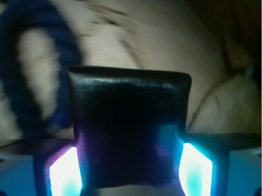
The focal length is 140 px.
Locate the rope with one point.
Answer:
[24, 61]

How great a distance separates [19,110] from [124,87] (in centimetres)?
6.7

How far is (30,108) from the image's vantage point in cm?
8.1

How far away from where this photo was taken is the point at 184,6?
0.089 meters

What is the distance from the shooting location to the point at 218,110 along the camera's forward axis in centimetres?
10.0

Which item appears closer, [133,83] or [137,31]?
[133,83]

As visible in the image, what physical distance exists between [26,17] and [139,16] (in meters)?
0.072

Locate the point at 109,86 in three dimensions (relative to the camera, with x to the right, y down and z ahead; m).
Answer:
(-0.007, -0.007, 0.067)

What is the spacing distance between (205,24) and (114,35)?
66 mm

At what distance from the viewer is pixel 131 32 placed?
8.8cm

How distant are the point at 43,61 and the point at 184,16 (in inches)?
3.89

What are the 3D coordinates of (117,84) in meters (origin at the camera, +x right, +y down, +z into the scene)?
(-0.004, -0.008, 0.067)

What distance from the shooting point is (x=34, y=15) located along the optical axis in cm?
7.7

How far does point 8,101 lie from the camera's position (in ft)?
0.254

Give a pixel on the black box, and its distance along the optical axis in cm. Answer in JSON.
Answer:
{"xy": [129, 122], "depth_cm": 7.1}

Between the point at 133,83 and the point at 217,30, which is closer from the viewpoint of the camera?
the point at 133,83

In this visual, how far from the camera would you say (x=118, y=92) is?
0.068m

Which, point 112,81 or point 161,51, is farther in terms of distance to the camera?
point 161,51

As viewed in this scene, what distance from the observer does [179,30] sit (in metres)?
0.091
